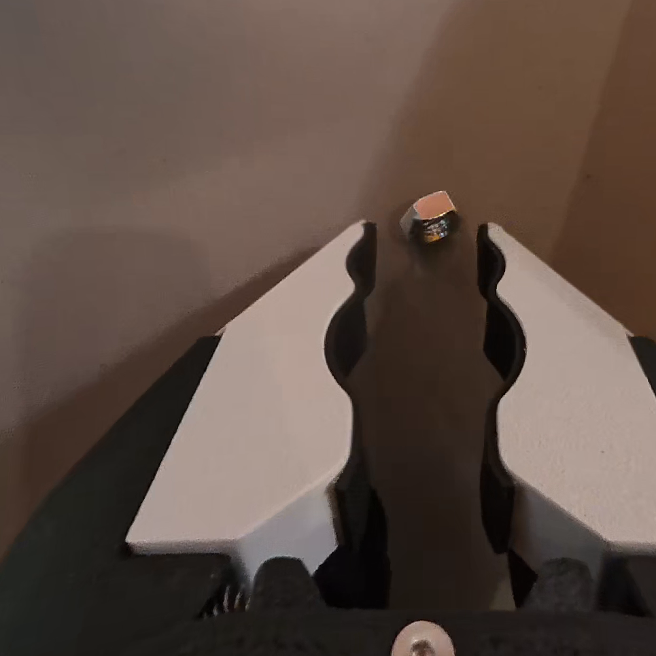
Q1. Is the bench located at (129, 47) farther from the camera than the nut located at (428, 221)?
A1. Yes

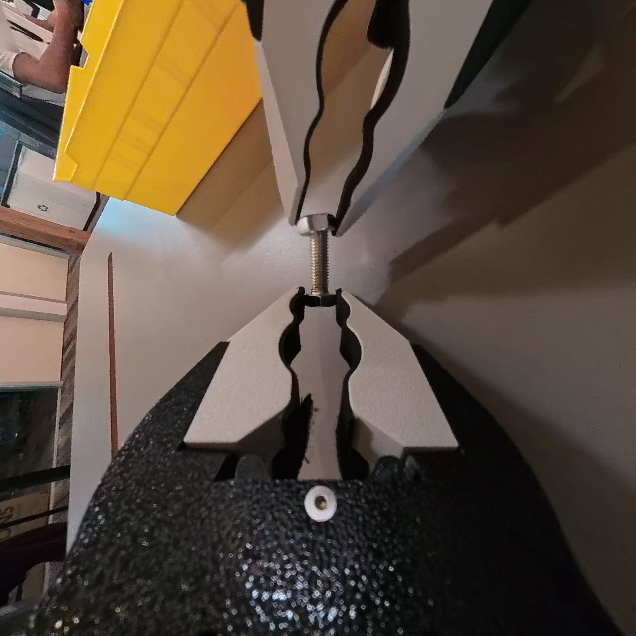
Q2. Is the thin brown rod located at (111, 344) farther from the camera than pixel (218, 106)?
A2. Yes

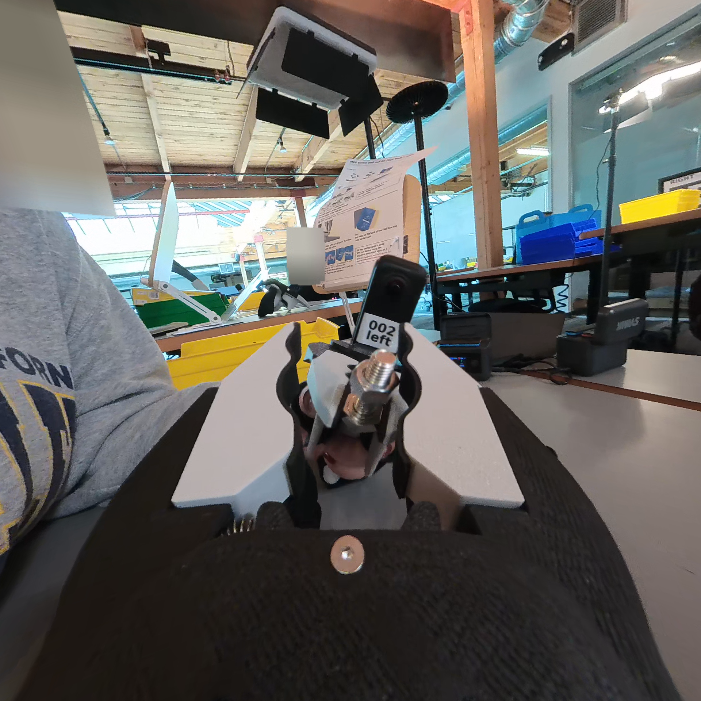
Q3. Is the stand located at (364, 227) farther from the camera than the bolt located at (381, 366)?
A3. Yes

